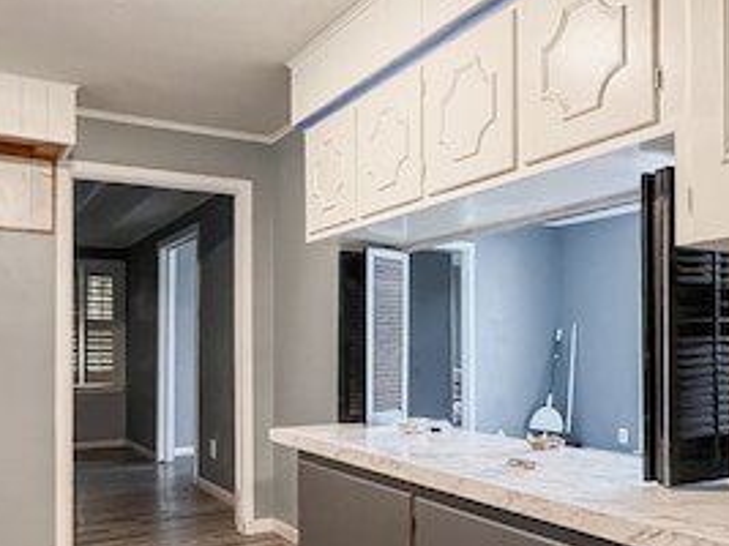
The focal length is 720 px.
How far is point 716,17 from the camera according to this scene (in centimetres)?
146

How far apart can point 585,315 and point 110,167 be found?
370cm

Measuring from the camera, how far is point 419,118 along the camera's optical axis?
247cm

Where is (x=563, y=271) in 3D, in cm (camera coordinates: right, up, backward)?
(165, -1, -578)

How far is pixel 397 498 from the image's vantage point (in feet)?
7.11

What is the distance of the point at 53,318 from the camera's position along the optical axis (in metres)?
3.83

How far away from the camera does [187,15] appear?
2932 mm

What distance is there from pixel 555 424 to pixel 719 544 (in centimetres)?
376

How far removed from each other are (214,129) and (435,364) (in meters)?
1.97

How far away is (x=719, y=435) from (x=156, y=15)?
8.17 ft

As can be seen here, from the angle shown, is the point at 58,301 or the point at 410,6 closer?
the point at 410,6

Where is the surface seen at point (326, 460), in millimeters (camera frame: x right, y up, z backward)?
(-130, -703, -2624)

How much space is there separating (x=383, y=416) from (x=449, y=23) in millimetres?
1793

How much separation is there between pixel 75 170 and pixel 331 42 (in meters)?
1.79

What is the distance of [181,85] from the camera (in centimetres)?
371

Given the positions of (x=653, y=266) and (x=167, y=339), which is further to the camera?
(x=167, y=339)

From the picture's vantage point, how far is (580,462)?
79.0 inches

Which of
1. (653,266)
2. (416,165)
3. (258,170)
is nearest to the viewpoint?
(653,266)

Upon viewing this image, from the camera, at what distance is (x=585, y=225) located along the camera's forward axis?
5786mm

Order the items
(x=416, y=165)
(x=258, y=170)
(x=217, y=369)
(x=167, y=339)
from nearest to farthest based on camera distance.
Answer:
(x=416, y=165) → (x=258, y=170) → (x=217, y=369) → (x=167, y=339)

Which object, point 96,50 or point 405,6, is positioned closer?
point 405,6

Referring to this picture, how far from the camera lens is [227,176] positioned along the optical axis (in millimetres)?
4455

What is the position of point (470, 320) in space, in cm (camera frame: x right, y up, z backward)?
(58, -27, -379)
